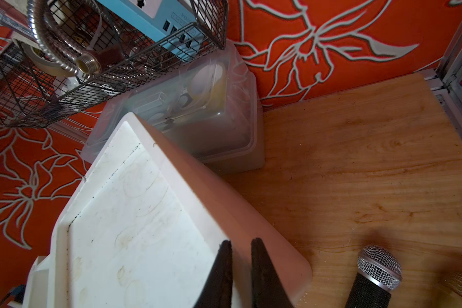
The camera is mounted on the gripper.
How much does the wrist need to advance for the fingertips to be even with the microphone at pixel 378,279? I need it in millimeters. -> 77 millimeters or so.
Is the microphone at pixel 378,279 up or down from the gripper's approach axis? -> In the gripper's frame, pointing straight at the microphone at pixel 378,279 requires the gripper to move down.
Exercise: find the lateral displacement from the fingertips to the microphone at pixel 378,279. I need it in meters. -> Roughly 0.185 meters right for the microphone at pixel 378,279.
